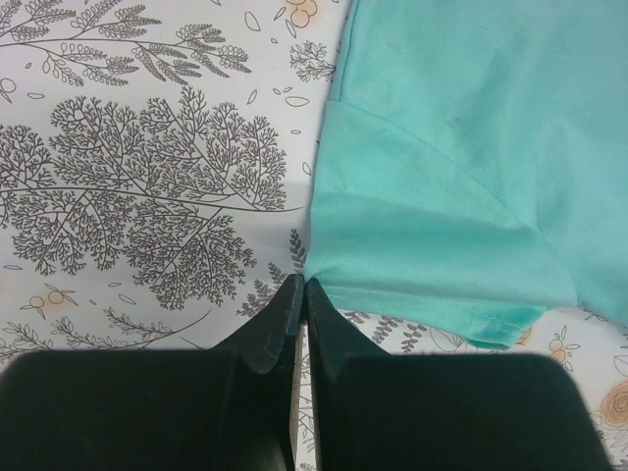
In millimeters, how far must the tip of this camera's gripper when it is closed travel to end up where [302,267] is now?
54

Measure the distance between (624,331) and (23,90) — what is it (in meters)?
0.366

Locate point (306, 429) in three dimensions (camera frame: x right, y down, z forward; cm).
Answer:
(0.0, 2.8, 5.6)

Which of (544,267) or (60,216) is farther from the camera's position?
(544,267)

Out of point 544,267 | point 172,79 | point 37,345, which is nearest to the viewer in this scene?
point 172,79

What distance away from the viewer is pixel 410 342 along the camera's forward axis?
227 millimetres

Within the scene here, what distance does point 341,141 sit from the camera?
186 mm

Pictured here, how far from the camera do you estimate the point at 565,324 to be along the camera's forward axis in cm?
24.3

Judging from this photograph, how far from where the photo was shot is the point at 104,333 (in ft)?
0.640

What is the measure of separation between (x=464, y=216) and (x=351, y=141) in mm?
72

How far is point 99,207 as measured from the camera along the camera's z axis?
17.9 centimetres

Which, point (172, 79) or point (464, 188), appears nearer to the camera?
point (172, 79)

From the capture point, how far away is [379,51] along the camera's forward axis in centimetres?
18.0

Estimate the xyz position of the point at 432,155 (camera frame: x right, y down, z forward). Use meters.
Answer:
(0.063, -0.042, 0.193)

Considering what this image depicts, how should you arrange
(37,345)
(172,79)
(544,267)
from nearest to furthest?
(172,79) → (37,345) → (544,267)

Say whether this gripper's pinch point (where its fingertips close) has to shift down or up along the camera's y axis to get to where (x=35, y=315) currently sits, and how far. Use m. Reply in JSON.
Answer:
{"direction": "down", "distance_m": 0.020}

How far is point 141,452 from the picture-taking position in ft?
0.092

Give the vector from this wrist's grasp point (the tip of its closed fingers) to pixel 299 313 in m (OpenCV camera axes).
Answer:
(0.000, 0.003, -0.043)

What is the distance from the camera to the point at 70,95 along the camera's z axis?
165mm

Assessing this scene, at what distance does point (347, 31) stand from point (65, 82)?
12.7 cm

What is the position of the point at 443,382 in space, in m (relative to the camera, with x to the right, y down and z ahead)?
(0.011, 0.012, 0.031)

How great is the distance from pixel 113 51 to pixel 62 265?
3.98 inches

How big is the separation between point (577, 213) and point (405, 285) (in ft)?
0.349

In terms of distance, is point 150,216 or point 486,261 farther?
point 486,261

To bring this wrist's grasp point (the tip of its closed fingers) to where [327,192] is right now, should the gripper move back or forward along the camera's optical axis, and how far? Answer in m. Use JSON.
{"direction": "forward", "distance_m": 0.043}

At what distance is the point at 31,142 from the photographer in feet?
0.549

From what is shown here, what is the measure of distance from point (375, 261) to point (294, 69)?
99mm
